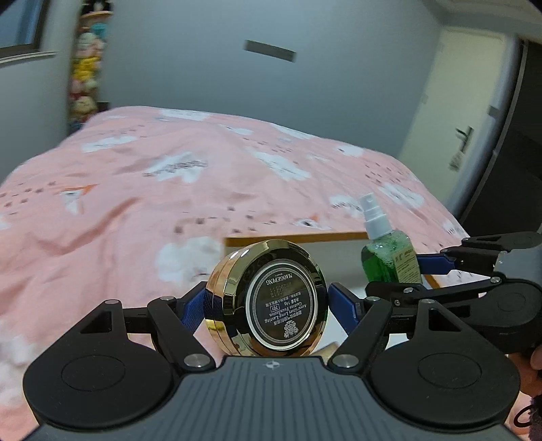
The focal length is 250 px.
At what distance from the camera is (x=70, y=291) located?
245 mm

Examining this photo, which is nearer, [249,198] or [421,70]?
[249,198]

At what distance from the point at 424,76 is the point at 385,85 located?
0.556m

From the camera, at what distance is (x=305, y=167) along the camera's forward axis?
2.930 ft

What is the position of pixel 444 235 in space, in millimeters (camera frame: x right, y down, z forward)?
(616, 32, 755)

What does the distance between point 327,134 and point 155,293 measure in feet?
7.376

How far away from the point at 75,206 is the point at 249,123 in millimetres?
979

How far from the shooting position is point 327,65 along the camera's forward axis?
1836 mm

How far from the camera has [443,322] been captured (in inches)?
2.82

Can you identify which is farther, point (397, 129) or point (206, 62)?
point (397, 129)

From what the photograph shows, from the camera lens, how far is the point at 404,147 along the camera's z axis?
2.387 metres

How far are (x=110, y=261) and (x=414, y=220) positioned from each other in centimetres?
87.5

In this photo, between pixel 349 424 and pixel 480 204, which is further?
pixel 480 204

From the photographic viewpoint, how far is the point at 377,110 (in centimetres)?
214.7

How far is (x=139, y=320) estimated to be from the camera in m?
0.081

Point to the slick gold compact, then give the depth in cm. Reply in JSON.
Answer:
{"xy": [267, 300], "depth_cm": 12.2}

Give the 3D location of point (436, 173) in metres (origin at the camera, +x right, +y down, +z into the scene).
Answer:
(1.539, -0.499, 1.983)

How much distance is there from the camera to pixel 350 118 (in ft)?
7.115
